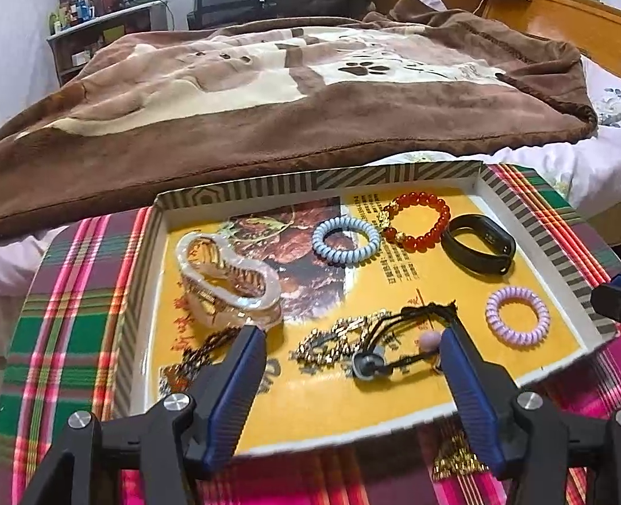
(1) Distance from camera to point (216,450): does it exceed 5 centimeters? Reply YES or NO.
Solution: YES
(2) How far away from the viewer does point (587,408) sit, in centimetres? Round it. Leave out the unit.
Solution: 17
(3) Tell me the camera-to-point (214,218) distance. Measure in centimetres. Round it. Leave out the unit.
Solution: 33
